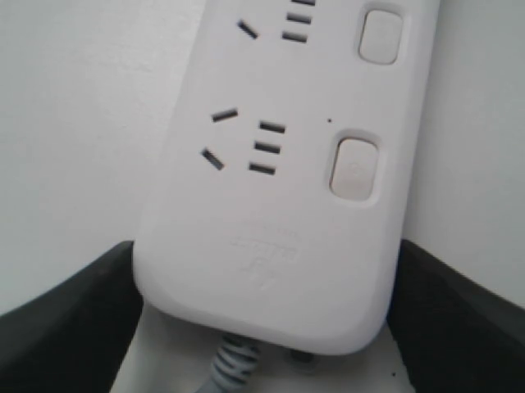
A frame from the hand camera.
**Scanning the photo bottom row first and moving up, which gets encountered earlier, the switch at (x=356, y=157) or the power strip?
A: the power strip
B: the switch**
A

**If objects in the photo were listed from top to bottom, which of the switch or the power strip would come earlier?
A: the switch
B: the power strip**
A

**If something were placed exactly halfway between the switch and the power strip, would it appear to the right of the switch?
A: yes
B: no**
B

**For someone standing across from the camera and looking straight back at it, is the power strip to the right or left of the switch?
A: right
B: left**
A

